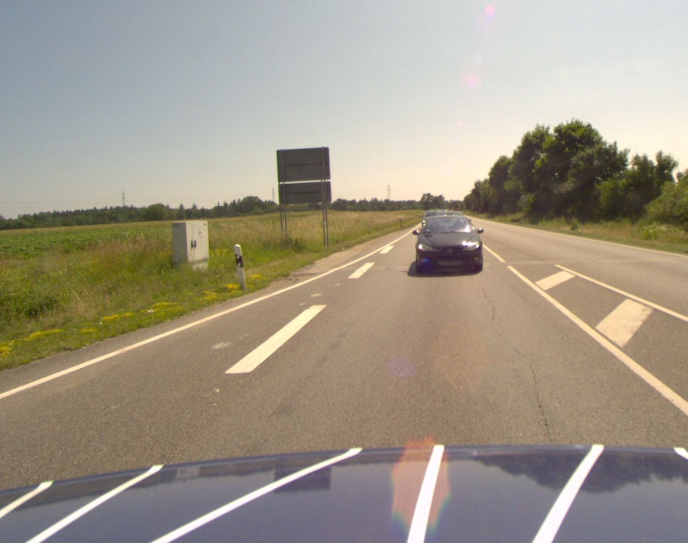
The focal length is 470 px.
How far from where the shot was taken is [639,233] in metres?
20.3

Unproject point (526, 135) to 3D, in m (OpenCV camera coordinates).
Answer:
(21.58, -15.82, 51.02)

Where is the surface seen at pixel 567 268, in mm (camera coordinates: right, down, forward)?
(5824, -16, 11374)

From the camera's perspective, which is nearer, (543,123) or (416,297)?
(416,297)

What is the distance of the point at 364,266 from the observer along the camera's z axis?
1433 centimetres

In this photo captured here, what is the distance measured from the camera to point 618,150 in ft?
110

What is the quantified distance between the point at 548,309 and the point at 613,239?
49.7 feet

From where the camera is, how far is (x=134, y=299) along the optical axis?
35.9 ft

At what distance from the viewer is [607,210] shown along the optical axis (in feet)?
99.1

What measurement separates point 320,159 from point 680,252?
1435 centimetres

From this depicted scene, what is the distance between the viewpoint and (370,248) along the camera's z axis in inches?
842

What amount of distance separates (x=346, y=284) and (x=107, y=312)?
14.9 ft

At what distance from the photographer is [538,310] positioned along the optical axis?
7099 mm

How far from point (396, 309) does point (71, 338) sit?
4.74m

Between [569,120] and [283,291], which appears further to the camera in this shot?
[569,120]

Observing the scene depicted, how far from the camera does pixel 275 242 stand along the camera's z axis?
18913mm

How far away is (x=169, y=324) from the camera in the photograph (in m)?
8.29

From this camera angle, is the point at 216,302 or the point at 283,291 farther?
the point at 283,291

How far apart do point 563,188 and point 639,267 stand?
30194 millimetres

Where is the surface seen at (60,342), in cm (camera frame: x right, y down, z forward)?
(-379, 91, 767)

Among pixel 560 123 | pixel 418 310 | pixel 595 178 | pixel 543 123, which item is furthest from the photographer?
pixel 543 123

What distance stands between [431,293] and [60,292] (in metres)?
7.20

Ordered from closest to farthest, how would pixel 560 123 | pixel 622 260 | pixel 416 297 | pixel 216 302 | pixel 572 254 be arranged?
pixel 416 297
pixel 216 302
pixel 622 260
pixel 572 254
pixel 560 123
